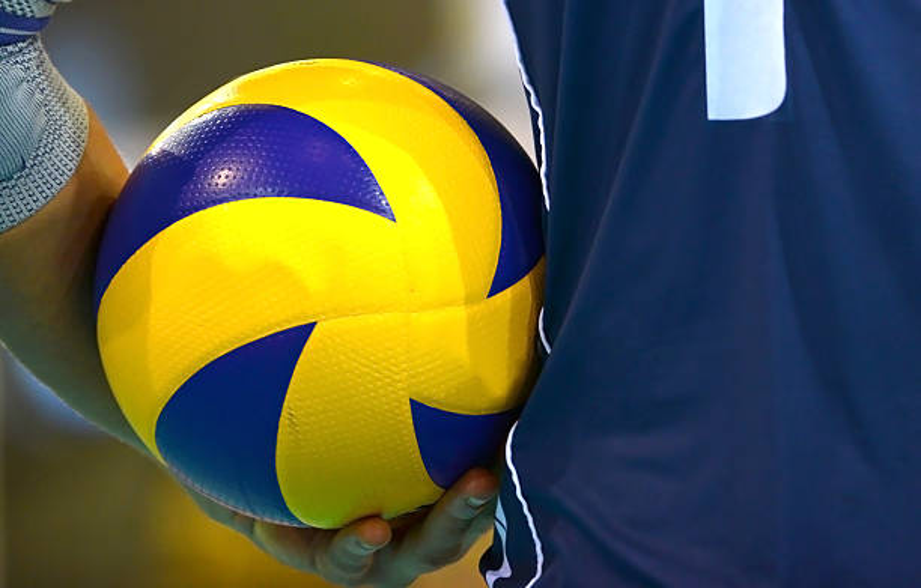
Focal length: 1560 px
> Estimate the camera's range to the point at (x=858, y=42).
roughly 59.1 centimeters
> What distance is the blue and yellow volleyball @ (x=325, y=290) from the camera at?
roughly 67.3 centimeters
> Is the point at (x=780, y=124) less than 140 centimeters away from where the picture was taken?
yes
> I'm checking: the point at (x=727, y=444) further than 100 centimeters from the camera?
no
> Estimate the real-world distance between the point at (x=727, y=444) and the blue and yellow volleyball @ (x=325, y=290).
roughly 18.4 centimeters
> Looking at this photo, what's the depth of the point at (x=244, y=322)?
roughly 67.8 centimeters
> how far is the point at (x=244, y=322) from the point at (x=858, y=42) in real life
roughly 28.2 centimeters
